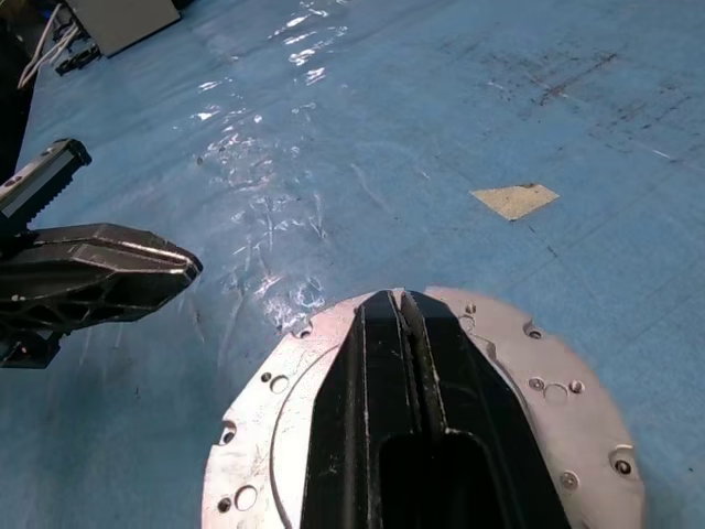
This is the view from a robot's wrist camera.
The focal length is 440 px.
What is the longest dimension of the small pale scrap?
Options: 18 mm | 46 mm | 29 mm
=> 29 mm
